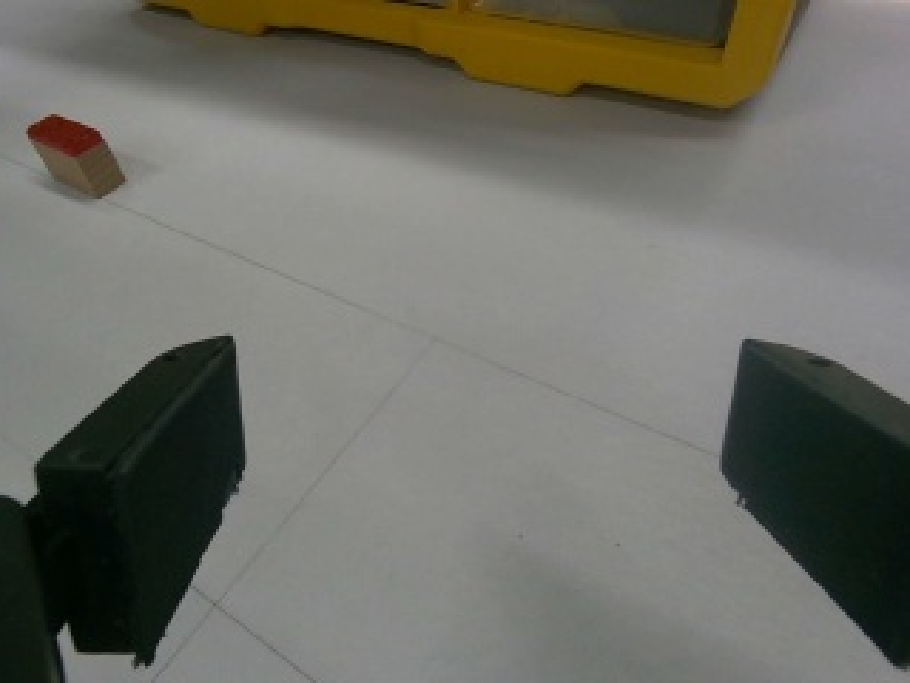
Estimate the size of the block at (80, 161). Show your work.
Real size ≈ 4.0 cm
Edges: (52, 115), (101, 195)
Size in the image = sqrt((101 - 52)^2 + (195 - 115)^2) = 94 px
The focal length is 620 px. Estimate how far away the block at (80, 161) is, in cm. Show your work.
Distance = focal length * real size / size in the image = 620 * 4.0 / 94 = 26.4 cm
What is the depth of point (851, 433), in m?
0.072
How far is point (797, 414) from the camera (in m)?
0.082
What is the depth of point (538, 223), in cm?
22.1
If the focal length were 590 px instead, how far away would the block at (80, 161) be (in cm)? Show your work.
Distance = focal length * real size / size in the image = 590 * 4.0 / 94 = 25.1 cm
